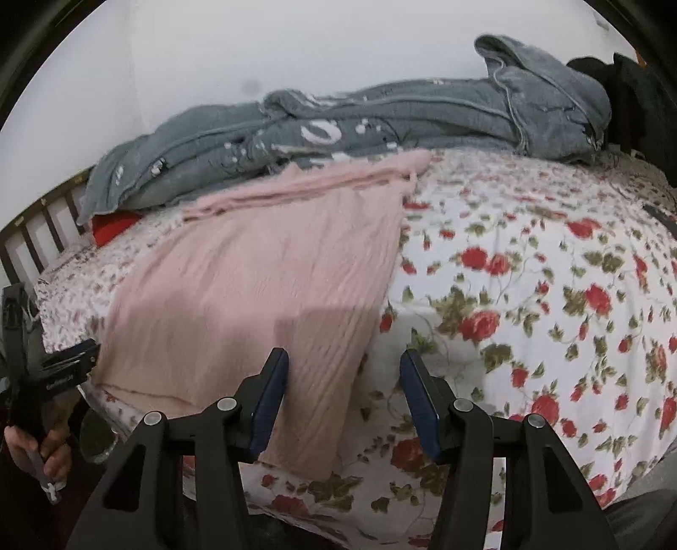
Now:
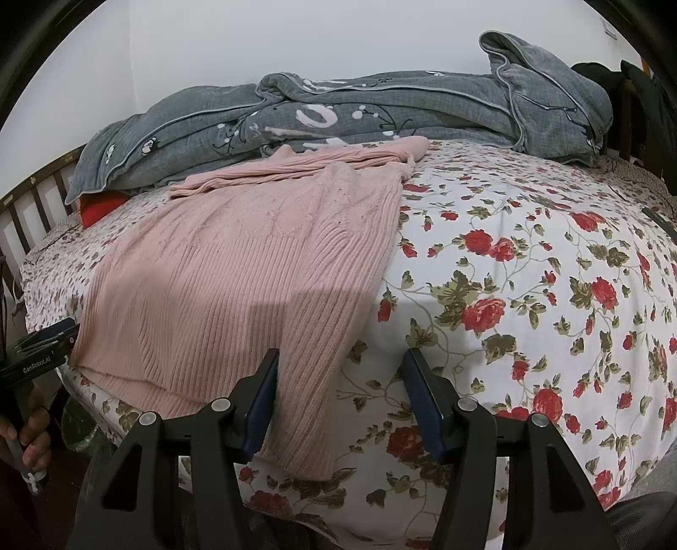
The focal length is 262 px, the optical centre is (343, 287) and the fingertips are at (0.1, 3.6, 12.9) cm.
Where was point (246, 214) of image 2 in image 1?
[258, 238]
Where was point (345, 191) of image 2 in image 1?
[350, 215]
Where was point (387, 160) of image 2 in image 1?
[390, 178]
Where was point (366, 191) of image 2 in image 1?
[369, 214]
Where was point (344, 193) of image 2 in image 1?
[349, 217]
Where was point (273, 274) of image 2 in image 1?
[285, 294]
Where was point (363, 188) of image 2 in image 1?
[366, 211]
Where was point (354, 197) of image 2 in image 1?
[358, 220]
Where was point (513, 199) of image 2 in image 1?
[509, 213]
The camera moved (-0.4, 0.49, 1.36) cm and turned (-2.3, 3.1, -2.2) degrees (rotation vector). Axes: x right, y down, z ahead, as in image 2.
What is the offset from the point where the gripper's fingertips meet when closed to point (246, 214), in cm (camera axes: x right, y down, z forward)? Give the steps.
Match in image 1: (258, 238)
Lens distortion: small
Without the rotation = (258, 238) rotated by (2.3, -3.1, 2.2) degrees = (243, 222)
Disparity in y = 222 - 214 = 8 px, too small to triangulate
Estimated depth: about 18.4 cm
Right of the camera: about -7.5 cm
Down from the camera: about -5.6 cm
Offset = (right, down, depth) - fingertips = (-7.5, -5.6, 18.4) - (0.1, 3.6, 12.9) = (-7.6, -9.2, 5.5) cm
Between the fingers? no
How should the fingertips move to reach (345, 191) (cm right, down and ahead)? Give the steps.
Match in image 1: (350, 215)
Lens distortion: too large to triangulate
Estimated depth: about 16.8 cm
Right of the camera: about 0.1 cm
Down from the camera: about -6.5 cm
Offset = (right, down, depth) - fingertips = (0.1, -6.5, 16.8) - (0.1, 3.6, 12.9) = (0.0, -10.1, 3.9) cm
Between the fingers? no
